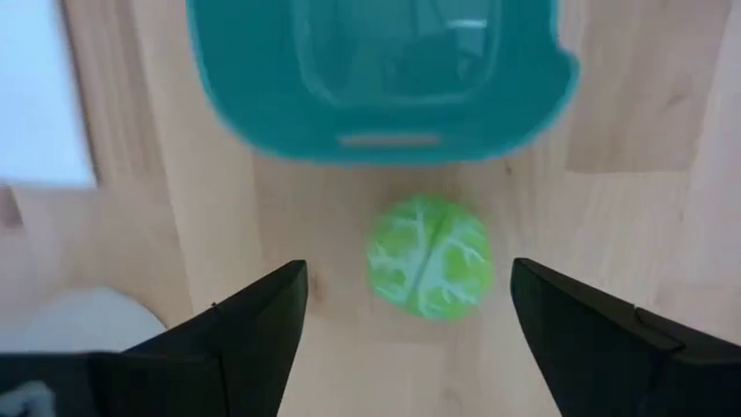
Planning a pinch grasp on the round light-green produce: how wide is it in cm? Somewhere near 4.9 centimetres.
